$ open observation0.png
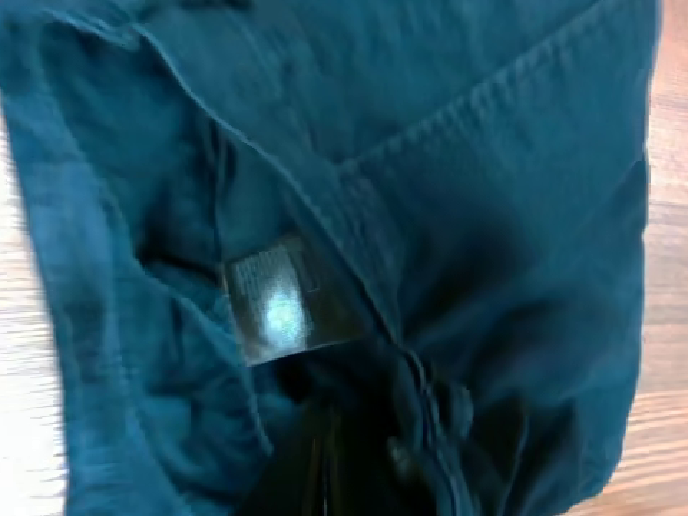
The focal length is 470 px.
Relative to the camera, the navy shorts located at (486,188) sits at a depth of 16 cm.
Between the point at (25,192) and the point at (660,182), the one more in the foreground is the point at (25,192).
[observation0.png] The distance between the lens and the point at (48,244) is 17 cm.
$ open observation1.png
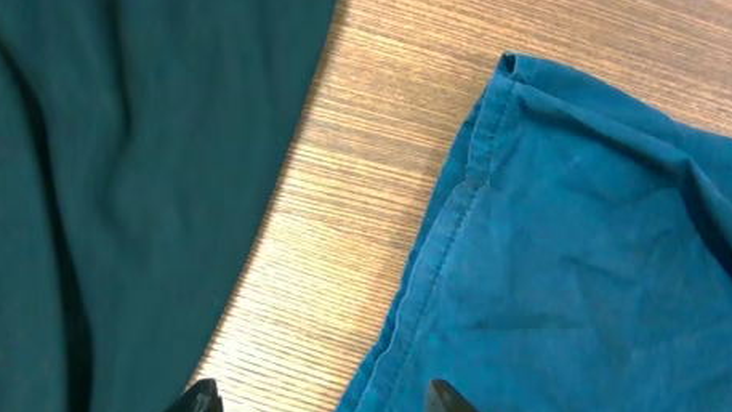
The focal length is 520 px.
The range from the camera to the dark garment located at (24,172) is 21 cm.
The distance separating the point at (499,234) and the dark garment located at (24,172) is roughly 22 cm.
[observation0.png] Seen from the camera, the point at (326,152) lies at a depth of 15 cm.
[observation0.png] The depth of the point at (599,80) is 16 cm.
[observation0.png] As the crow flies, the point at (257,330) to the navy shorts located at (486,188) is 10 cm.
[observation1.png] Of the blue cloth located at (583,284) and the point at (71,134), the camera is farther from the blue cloth located at (583,284).
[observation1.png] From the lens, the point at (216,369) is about 22 cm away.
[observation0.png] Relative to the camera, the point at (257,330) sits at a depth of 18 cm.
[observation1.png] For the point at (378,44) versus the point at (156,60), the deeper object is the point at (378,44).
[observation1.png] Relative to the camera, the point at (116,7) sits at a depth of 23 cm.
